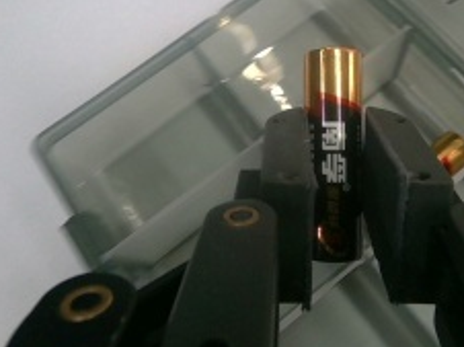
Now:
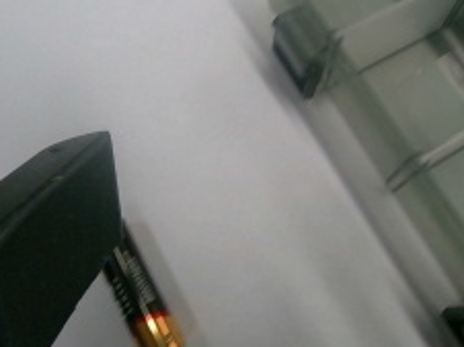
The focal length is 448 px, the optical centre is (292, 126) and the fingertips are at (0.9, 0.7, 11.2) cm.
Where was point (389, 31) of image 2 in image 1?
[174, 225]
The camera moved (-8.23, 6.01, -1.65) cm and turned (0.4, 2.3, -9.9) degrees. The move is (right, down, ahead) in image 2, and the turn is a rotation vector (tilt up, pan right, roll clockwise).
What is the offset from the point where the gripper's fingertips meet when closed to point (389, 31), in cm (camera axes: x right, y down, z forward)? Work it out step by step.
In image 1: (174, 225)
Lens distortion: small
Without the rotation = (174, 225) rotated by (-0.4, -2.3, 9.9) degrees = (139, 206)
Disparity in x = 139 - 389 = -250 px
Pixels from centre = 139 - 292 = -153 px
Depth = (focal length × move right - pixels from centre × move ahead) / disparity = (448 × (-8.23) - (-153) × (-1.65)) / (-250) = (-3687.04 - 252.45) / (-250) = -3939.49 / (-250) = 15.8 cm
Right of the camera = (x - centre x) × depth / focal length = (389 - 292) × 15.8 / 448 = 3.4 cm
Down from the camera = (y - centre y) × depth / focal length = (31 - 126) × 15.8 / 448 = -3.4 cm
From the fingertips = (right, down, depth) - fingertips = (3.4, -3.4, 15.8) - (0.9, 0.7, 11.2) = (2.5, -4.1, 4.6) cm
Between the fingers? no
